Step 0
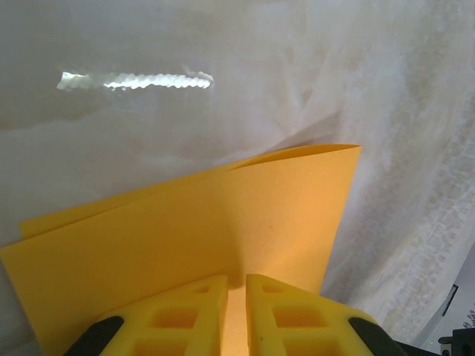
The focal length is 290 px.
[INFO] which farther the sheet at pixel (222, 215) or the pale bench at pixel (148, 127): the sheet
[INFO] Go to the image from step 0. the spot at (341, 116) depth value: 10.0 cm
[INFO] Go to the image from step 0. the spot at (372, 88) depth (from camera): 10.7 cm
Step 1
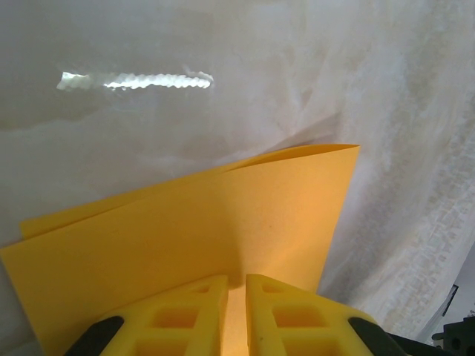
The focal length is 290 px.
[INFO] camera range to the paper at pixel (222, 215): 7.9 cm
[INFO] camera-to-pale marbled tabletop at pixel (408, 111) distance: 13.4 cm
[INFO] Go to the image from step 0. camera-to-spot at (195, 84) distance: 6.0 cm
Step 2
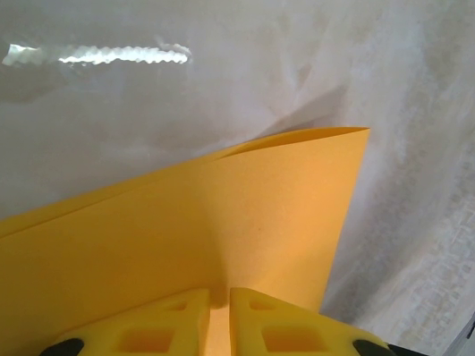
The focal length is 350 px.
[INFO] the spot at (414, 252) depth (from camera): 21.4 cm
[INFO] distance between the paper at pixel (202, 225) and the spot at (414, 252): 17.8 cm
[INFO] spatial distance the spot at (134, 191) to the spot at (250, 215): 3.5 cm
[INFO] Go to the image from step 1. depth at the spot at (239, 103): 6.9 cm
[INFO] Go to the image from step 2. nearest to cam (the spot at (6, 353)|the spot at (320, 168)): the spot at (6, 353)
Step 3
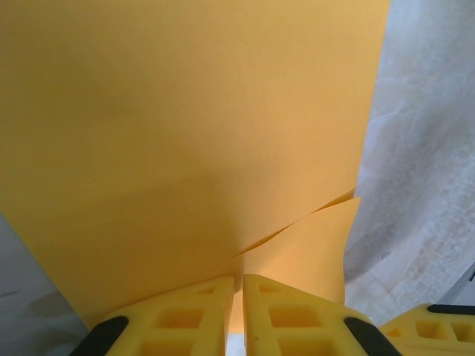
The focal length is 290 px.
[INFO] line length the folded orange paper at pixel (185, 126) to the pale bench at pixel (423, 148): 13.8 cm
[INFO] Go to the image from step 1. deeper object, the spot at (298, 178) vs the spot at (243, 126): the spot at (298, 178)
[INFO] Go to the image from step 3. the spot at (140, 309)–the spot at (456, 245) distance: 37.5 cm
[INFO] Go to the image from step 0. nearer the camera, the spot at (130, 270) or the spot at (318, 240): the spot at (130, 270)
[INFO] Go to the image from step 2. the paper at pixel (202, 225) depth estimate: 8.0 cm
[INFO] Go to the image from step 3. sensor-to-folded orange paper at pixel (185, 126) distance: 6.1 cm
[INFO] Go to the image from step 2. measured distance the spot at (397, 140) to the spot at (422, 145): 2.9 cm
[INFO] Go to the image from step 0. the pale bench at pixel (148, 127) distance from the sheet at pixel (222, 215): 3.3 cm
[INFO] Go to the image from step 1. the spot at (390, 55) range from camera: 10.6 cm
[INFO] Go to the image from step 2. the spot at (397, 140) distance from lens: 13.8 cm
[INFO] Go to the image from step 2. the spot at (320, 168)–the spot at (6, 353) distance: 8.5 cm
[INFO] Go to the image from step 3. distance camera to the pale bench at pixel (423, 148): 14.8 cm
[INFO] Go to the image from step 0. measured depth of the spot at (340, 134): 10.4 cm
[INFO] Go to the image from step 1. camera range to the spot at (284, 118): 8.1 cm
